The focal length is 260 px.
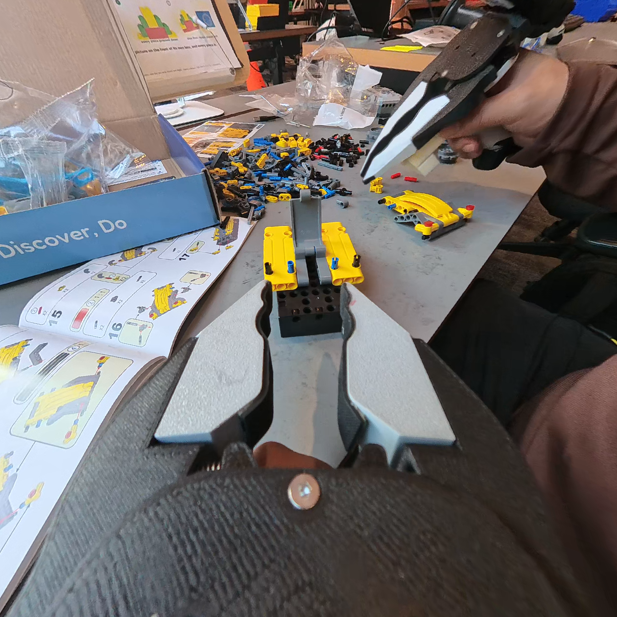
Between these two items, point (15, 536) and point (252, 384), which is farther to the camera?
point (15, 536)

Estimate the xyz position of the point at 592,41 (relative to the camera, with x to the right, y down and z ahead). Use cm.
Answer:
(59.8, -56.3, 55.6)

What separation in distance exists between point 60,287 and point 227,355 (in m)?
0.22

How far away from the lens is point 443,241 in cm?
27.1

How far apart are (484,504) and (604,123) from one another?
34.8 centimetres

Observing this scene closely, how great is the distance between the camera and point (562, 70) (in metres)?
0.22

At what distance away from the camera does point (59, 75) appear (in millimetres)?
328

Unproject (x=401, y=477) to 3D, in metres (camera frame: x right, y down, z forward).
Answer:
(0.018, 0.034, 0.052)

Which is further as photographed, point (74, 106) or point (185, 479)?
point (74, 106)

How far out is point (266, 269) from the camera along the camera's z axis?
0.612 ft

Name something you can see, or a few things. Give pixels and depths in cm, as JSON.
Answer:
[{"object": "yellow curved sub-assembly", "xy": [427, 210], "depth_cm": 27.5}, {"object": "open instruction booklet", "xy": [96, 318], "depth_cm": 19.3}, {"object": "blue box", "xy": [107, 230], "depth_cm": 23.6}, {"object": "assembly", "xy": [312, 254], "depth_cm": 20.1}]

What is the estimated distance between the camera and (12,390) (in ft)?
0.48

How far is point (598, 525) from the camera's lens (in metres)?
0.14

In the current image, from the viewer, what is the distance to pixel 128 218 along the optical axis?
238mm

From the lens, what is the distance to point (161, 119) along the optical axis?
1.191ft

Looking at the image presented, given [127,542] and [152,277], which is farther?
[152,277]

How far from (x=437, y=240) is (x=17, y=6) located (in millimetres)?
553
